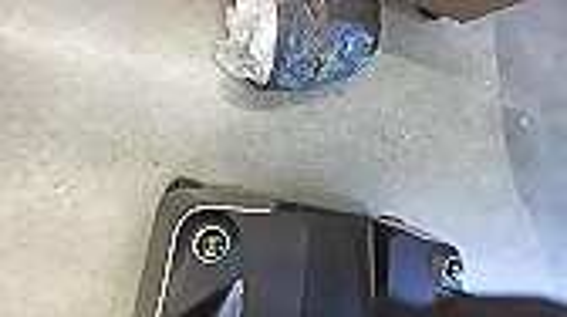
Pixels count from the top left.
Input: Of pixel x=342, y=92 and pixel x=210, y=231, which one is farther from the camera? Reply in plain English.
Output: The farther one is pixel x=342, y=92.
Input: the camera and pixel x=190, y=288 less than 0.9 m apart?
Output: Yes
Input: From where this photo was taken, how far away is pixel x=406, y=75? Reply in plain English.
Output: Close to 1.036 m.
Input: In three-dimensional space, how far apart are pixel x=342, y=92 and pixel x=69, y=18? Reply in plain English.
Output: Close to 0.692 m.
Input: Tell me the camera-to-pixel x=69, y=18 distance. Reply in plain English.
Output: The camera is 0.644 m from pixel x=69, y=18.
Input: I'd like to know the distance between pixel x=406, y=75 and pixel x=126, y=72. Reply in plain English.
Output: 0.849 m or so.
